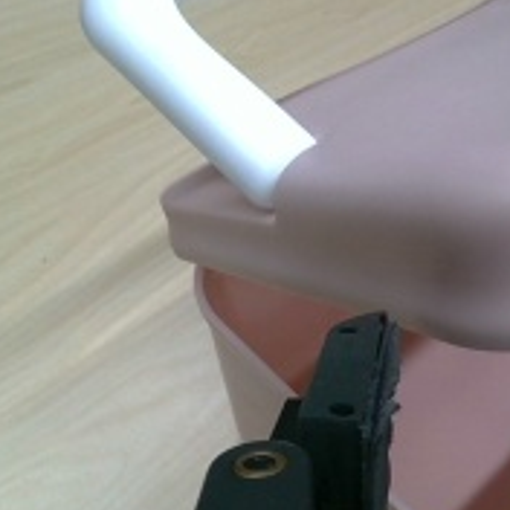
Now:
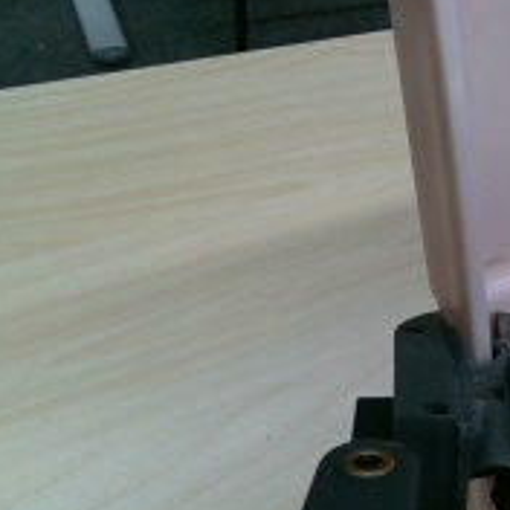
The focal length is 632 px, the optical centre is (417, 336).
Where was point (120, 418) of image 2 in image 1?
out of view
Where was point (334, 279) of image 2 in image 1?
[76, 141]
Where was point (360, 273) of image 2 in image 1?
[99, 133]
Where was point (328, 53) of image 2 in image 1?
out of view
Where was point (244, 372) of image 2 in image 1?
[13, 221]
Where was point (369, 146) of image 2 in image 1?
[85, 38]
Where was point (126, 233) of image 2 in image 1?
out of view
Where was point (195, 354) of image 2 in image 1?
out of view
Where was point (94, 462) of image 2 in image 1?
out of view
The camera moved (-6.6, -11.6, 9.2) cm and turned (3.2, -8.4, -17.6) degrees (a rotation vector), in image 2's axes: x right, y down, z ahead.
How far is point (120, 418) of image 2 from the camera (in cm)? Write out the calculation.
In image 1: out of view, so can't triangulate
Estimated depth ≈ 26.5 cm
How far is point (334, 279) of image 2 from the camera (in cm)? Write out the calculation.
In image 1: (76, 141)
Lens distortion: small
Corrected for the turn = (76, 141) rotated by (-3.2, 8.4, 17.6) degrees = (254, 115)
Shift in y = 115 - 279 = -164 px
Pixels from centre = 115 - 336 = -221 px
Depth = (focal length * move down - pixels from centre * move ahead) / shift = (632 * (-11.6) - (-221) * 9.2) / (-164) = (-7331.2 - (-2033.2)) / (-164) = -5298 / (-164) = 32.3 cm
